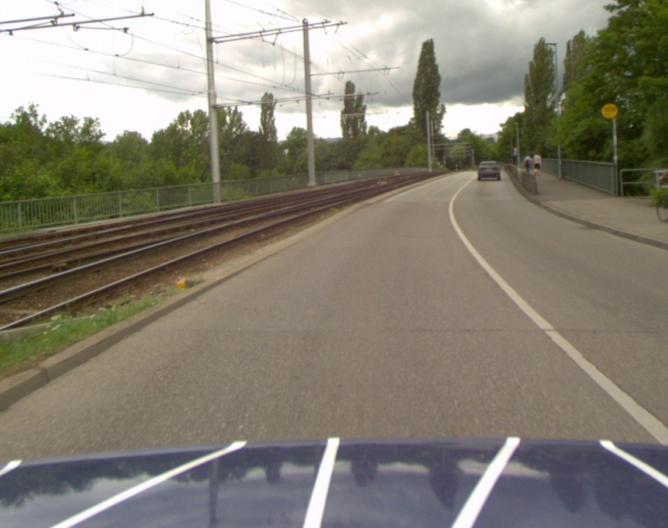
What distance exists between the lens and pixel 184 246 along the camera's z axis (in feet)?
43.2

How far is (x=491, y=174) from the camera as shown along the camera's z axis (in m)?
38.5

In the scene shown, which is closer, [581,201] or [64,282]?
[64,282]

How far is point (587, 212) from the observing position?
15.8m

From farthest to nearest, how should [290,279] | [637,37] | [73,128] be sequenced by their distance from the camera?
[73,128] → [637,37] → [290,279]

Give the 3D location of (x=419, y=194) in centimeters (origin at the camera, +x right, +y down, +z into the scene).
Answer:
(426, -355, 2633)

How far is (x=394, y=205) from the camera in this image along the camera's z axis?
66.9ft

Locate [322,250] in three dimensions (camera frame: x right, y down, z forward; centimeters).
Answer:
(-26, -34, 1136)

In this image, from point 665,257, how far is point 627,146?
57.8 feet

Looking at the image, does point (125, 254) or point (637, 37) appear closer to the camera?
point (125, 254)

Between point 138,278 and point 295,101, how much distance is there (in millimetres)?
17279

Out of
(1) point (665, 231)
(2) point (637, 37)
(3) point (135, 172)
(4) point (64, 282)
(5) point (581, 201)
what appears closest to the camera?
(4) point (64, 282)

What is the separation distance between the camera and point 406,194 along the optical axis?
26.4 meters

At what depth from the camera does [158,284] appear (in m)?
9.31

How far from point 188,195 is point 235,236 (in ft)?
39.8

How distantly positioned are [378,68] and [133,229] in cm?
2368

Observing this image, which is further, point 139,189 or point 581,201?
point 139,189

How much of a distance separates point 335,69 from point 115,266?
27129 mm

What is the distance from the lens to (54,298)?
8.88m

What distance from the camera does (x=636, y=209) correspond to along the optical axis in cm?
1556

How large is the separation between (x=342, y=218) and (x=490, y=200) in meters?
8.88

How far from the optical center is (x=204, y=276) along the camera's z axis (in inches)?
383

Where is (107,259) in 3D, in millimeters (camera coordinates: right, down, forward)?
(-4804, -146, 11381)
